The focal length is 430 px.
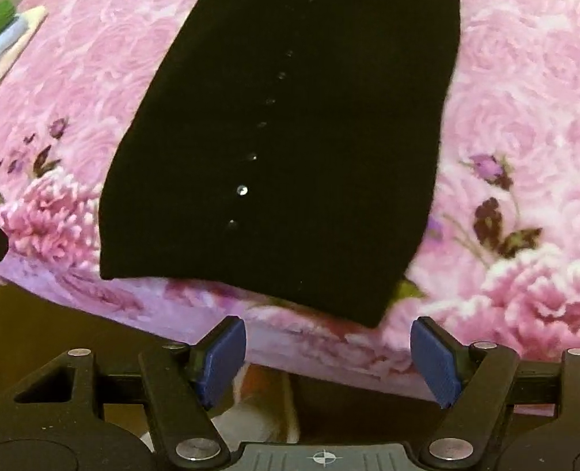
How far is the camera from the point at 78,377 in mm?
77

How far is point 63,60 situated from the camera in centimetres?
69.5

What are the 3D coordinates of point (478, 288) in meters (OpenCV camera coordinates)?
(0.164, 0.047, 0.345)

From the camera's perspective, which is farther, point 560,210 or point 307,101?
point 307,101

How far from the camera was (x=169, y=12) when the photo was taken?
649mm

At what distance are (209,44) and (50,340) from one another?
104.2cm

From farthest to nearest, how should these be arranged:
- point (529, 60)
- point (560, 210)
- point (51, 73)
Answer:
point (51, 73)
point (529, 60)
point (560, 210)

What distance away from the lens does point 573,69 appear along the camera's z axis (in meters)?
0.393

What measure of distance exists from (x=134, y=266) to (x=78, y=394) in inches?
15.52

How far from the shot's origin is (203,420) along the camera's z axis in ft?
0.223

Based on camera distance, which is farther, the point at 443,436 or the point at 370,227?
the point at 370,227

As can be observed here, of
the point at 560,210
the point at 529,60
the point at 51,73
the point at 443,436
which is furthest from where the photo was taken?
the point at 51,73

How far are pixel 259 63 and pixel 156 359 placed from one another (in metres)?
0.479

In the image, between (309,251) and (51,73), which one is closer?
(309,251)

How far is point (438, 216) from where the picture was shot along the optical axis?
380 mm

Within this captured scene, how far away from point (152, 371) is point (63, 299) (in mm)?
785

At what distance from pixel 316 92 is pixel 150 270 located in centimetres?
26.7

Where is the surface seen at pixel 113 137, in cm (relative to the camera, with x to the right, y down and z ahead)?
(-25.1, -13.5, 55.4)

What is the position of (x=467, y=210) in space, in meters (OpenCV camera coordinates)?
(0.165, -0.023, 0.372)

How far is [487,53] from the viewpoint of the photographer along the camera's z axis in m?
0.436

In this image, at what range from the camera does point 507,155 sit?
1.247 feet

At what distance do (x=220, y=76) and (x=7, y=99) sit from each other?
537 mm

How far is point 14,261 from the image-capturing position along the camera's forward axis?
0.687m
